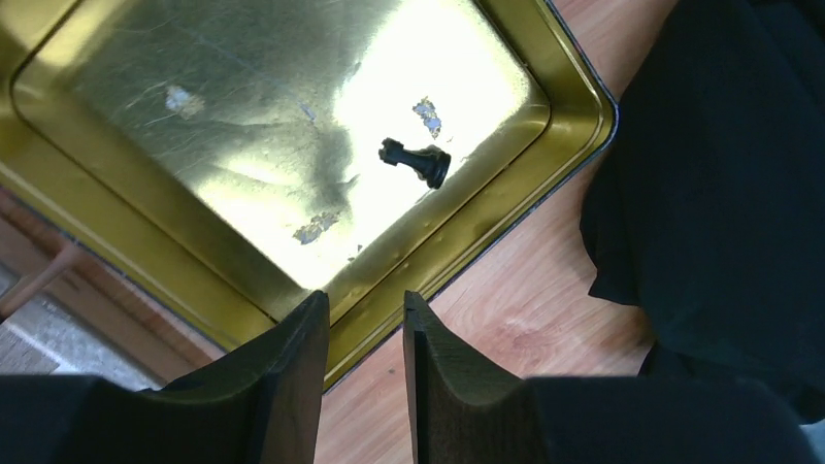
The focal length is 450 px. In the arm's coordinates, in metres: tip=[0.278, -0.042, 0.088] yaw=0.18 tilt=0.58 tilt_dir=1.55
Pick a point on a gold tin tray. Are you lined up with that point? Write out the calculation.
Gold tin tray: at (179, 121)
Spot straight below the gripper: (353, 242)
Offset right in the picture ≈ -0.072 m
Offset up in the picture ≈ 0.058 m
Picture right, in the arm's axes = (cos(yaw), sin(yaw)) = (cos(0.18), sin(0.18)) = (0.984, 0.179)
Picture up, in the arm's axes = (-sin(yaw), cos(yaw)) = (-0.179, 0.984)
Move = offset right * picture right + offset up * picture up = -0.072 * (0.984, 0.179) + 0.058 * (-0.179, 0.984) = (-0.081, 0.044) m
Goal = tip + move = (0.278, -0.042) + (-0.081, 0.044) = (0.197, 0.002) m
Distance to move = sqrt((-0.081)^2 + 0.044^2) = 0.092 m
Lined up (within 0.02 m)? 0.092 >= 0.02, so no
